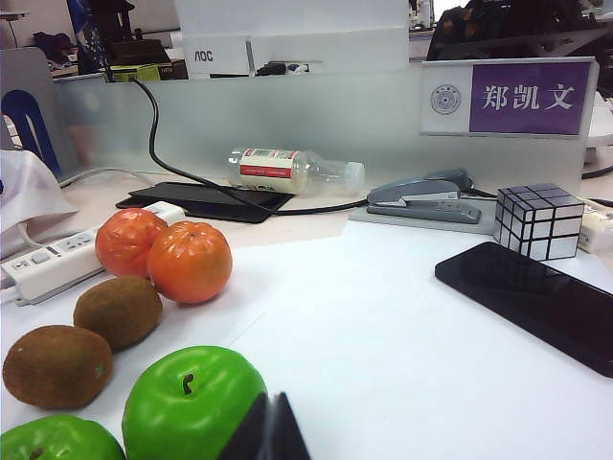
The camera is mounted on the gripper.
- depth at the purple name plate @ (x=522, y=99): 50.2 cm.
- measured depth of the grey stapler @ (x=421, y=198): 52.6 cm.
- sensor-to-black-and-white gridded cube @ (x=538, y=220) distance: 40.9 cm.
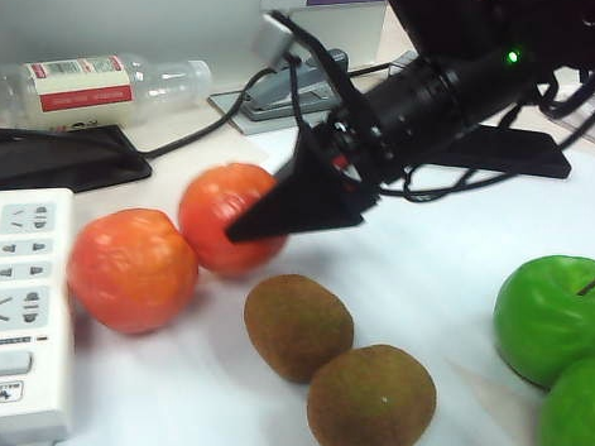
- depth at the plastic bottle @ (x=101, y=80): 51.9 cm.
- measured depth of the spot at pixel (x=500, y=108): 34.2 cm.
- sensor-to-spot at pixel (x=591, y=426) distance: 27.6 cm.
